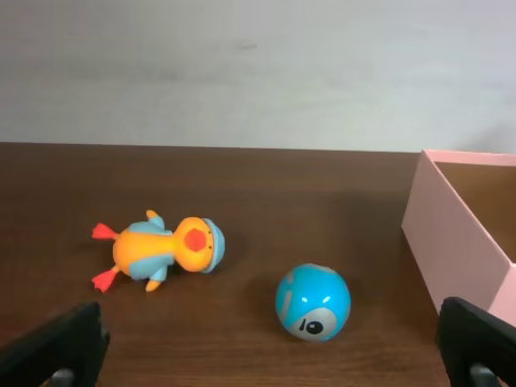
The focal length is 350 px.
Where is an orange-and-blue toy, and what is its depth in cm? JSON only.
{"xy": [151, 247], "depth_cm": 31.1}
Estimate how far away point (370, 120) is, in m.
0.601
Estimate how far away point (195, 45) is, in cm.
53.8
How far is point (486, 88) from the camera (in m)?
0.574
